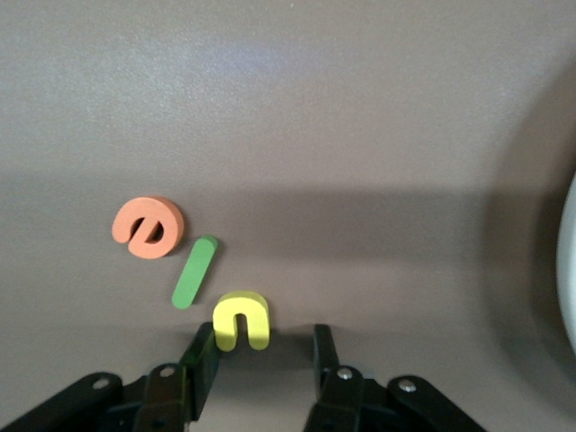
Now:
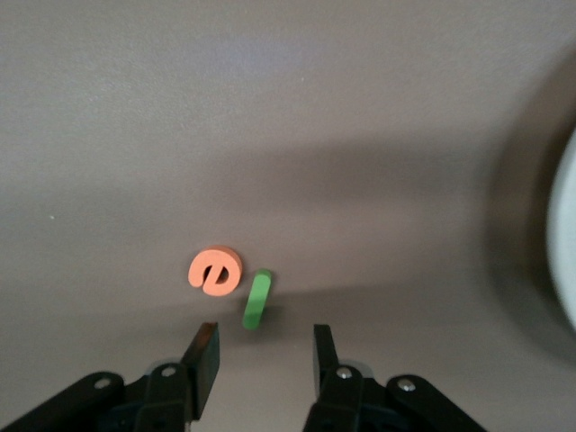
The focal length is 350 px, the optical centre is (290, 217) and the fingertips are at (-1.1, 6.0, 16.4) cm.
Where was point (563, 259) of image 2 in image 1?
out of view
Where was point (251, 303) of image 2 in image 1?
[186, 275]
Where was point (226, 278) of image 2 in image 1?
[159, 237]
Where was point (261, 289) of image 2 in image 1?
[201, 258]
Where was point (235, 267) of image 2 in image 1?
[173, 225]
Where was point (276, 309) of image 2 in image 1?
[216, 289]
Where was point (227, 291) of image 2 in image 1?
[158, 254]
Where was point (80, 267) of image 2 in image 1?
out of view
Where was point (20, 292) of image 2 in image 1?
out of view
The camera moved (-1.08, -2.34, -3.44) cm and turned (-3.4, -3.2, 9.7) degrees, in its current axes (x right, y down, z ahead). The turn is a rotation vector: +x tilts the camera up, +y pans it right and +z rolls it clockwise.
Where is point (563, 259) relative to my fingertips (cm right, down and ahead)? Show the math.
Match in image 1: out of view, so can't triangulate
Estimated depth ~ 15.2 cm
Right of the camera ~ 12.1 cm
Down from the camera ~ 1.9 cm
Offset = (right, down, depth) - fingertips = (12.1, 1.9, 15.2) - (-1.1, 6.0, 16.4) = (13.2, -4.1, -1.2) cm
Is that point where the fingertips would close? no
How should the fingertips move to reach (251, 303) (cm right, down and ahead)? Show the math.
Match in image 1: (186, 275)
Lens distortion: small
With the camera's turn undone = (186, 275) rotated by (3.4, 3.2, -9.7) degrees = (217, 268)
Parallax in y = 268 - 303 = -35 px
Pixels from centre = 268 - 217 = 51 px
Depth = (focal length * move down - pixels from centre * move ahead) / parallax = (350 * (-2.34) - 51 * (-3.44)) / (-35) = (-819 - (-175.44)) / (-35) = -643.56 / (-35) = 18.4 cm
Right of the camera = (x - centre x) * depth / focal length = (251 - 290) * 18.4 / 350 = -2.1 cm
Down from the camera = (y - centre y) * depth / focal length = (303 - 217) * 18.4 / 350 = 4.5 cm
Offset = (right, down, depth) - fingertips = (-2.1, 4.5, 18.4) - (-1.1, 6.0, 16.4) = (-1.0, -1.5, 2.0) cm
Is that point where the fingertips would close? no
